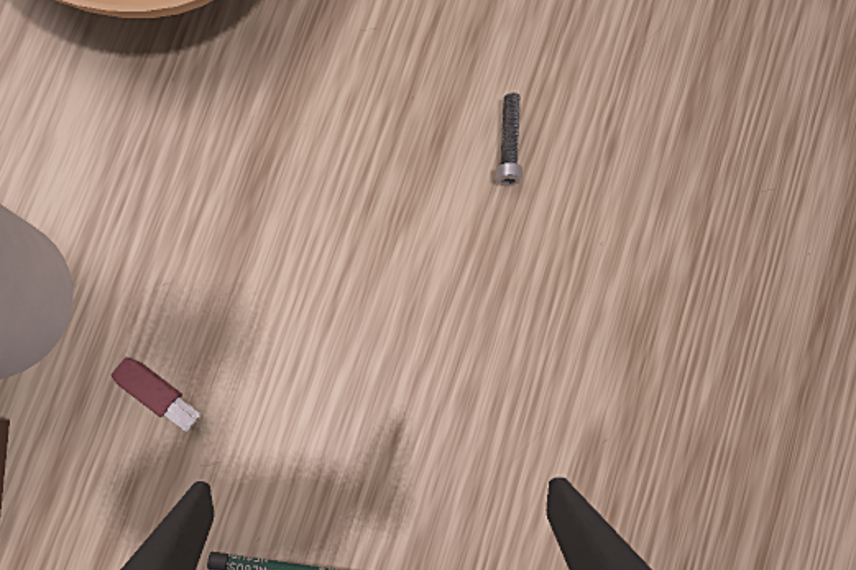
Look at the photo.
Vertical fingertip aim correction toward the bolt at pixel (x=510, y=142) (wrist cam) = Up
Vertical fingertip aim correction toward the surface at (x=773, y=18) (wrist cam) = Up
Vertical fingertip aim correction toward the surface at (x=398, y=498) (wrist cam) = Down
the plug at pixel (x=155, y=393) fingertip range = 6.5 in
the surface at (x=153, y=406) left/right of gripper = Left
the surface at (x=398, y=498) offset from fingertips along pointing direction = 4.7 in
